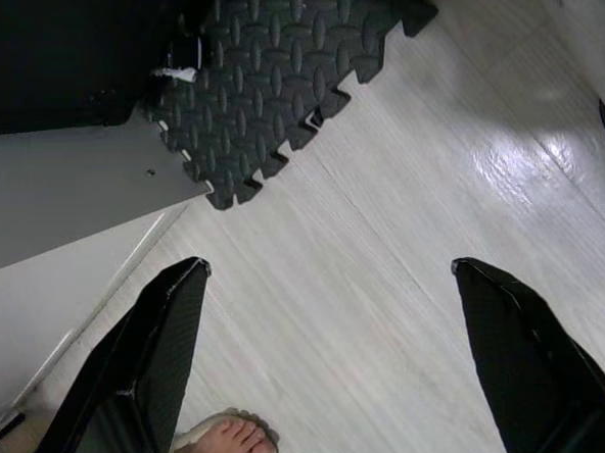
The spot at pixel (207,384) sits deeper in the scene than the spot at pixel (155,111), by 160 millimetres.
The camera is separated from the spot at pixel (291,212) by 584 millimetres.
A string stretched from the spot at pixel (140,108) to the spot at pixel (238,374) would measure 459 millimetres.
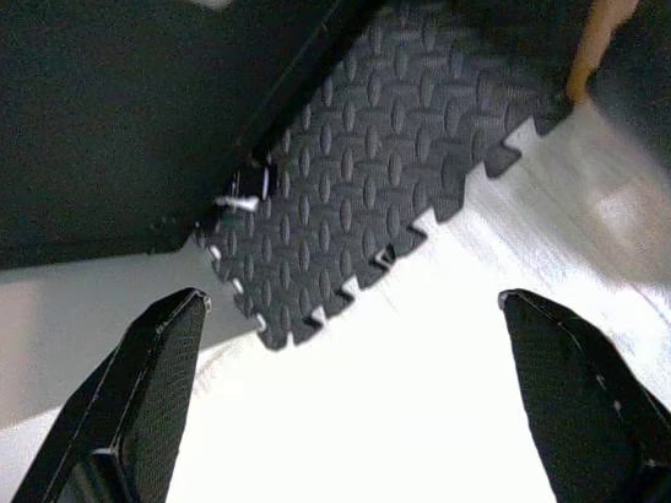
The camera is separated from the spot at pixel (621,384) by 76 millimetres.
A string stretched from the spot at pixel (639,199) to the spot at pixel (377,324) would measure 295 millimetres.
